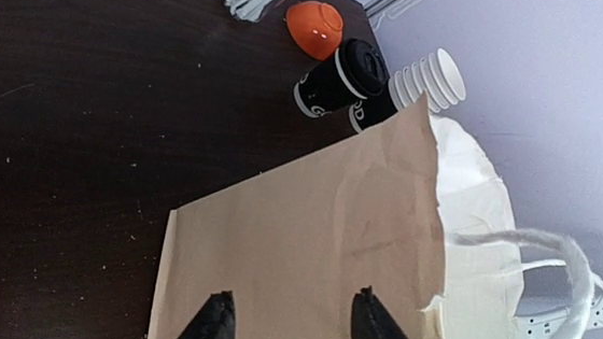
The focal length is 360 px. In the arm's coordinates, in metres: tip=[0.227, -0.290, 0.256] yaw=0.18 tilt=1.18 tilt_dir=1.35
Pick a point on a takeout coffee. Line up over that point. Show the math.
Takeout coffee: at (342, 78)
Going straight down, the gripper lands at: (91, 305)
Offset right in the picture ≈ 0.217 m
Offset up in the picture ≈ 0.301 m
Picture right, in the arm's axes = (cos(yaw), sin(yaw)) = (cos(0.18), sin(0.18)) = (0.984, 0.179)
Picture up, in the arm's axes = (-sin(yaw), cos(yaw)) = (-0.179, 0.984)
Move = offset right · picture right + offset up · picture up = 0.217 · (0.984, 0.179) + 0.301 · (-0.179, 0.984) = (0.160, 0.335) m
Goal = tip + move = (0.227, -0.290) + (0.160, 0.335) = (0.387, 0.045) m
Distance to move = √(0.160² + 0.335²) = 0.371 m
Lined up to begin with (within 0.02 m)? 0.371 ≥ 0.02, so no
